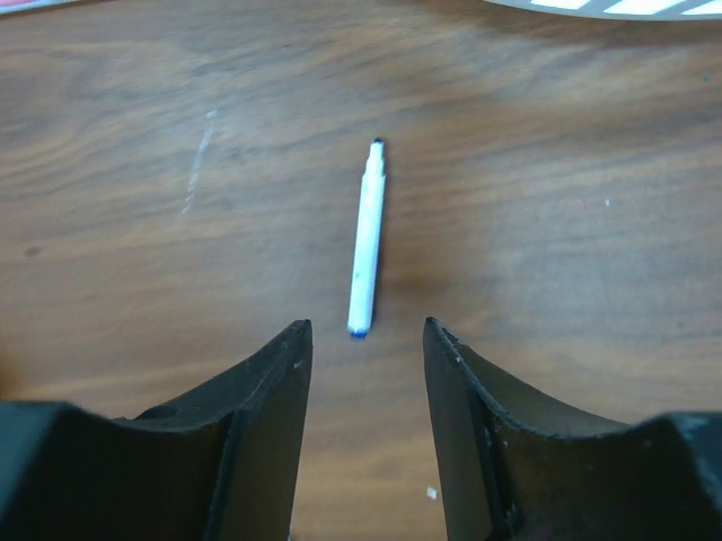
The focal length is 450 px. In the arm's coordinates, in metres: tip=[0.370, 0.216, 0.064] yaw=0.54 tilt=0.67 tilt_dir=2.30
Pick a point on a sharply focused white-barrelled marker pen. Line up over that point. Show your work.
Sharply focused white-barrelled marker pen: pixel (375, 177)
Going straight down, the gripper lands at: (383, 293)
Gap right in the picture ≈ -0.002 m
Gap up in the picture ≈ 0.050 m
Picture right, in the arm's axes = (cos(yaw), sin(yaw)) = (cos(0.54), sin(0.54)) = (0.858, 0.514)
Picture up, in the arm's axes = (-sin(yaw), cos(yaw)) = (-0.514, 0.858)
Move = gap right × picture right + gap up × picture up = -0.002 × (0.858, 0.514) + 0.050 × (-0.514, 0.858) = (-0.027, 0.042) m
New position = tip + move = (0.370, 0.216) + (-0.027, 0.042) = (0.343, 0.258) m
Length of the move = √((-0.027)² + 0.042²) = 0.050 m
Lined up already (within 0.02 m)? 0.050 ≥ 0.02, so no
